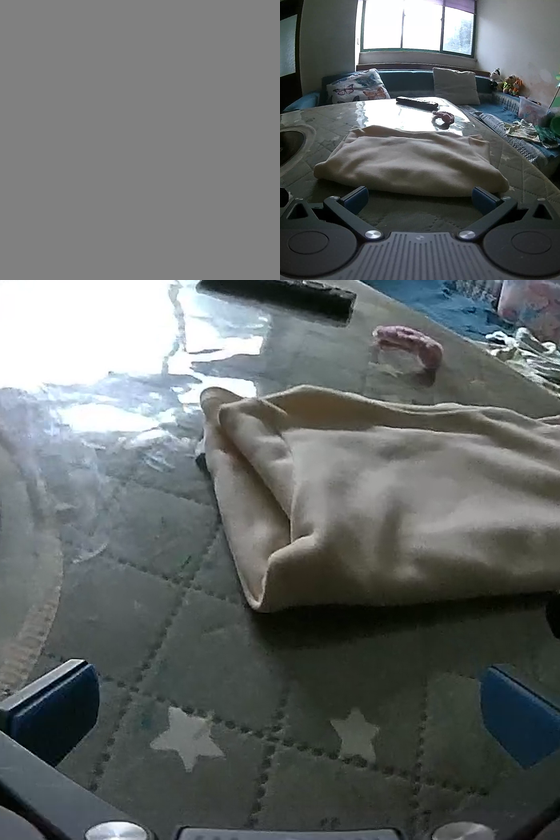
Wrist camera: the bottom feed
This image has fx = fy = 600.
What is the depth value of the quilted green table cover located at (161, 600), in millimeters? Somewhere near 238 mm.
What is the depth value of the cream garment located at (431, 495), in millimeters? Somewhere near 296 mm.
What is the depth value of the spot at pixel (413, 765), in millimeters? Somewhere near 202 mm.
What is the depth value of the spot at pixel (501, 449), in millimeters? Somewhere near 355 mm.
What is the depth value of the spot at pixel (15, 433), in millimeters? Somewhere near 306 mm.
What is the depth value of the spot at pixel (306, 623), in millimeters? Somewhere near 244 mm.
